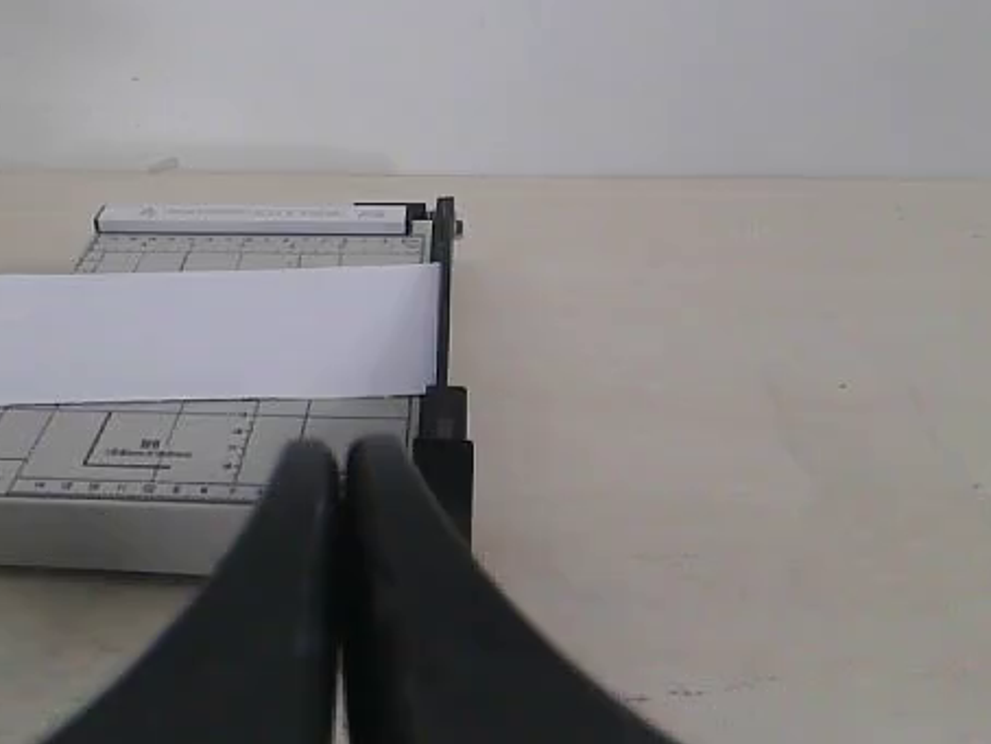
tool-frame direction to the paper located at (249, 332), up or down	down
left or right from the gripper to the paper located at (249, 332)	left
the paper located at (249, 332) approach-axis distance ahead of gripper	32.3 cm
